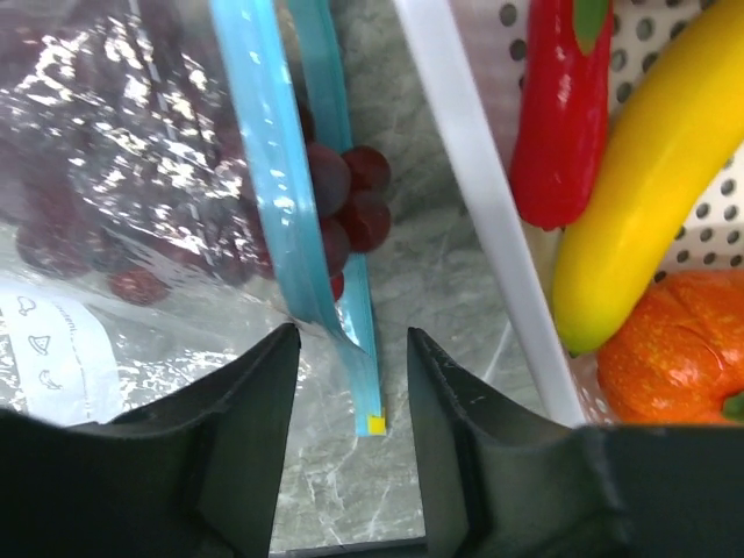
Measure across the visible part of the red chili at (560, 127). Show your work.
Physical size: about 6.4 cm
Edge pixels: (548, 229), (573, 28)
Size in the image = sqrt((573 - 548)^2 + (229 - 28)^2) = 203 px
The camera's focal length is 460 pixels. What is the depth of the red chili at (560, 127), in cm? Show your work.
Distance from the camera = focal length * physical size / size in the image = 460 * 6.4 / 203 = 14.5 cm
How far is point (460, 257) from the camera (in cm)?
20.1
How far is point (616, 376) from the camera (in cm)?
18.3
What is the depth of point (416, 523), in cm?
28.2
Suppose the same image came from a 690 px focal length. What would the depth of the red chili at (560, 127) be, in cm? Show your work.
Distance from the camera = focal length * physical size / size in the image = 690 * 6.4 / 203 = 21.8 cm
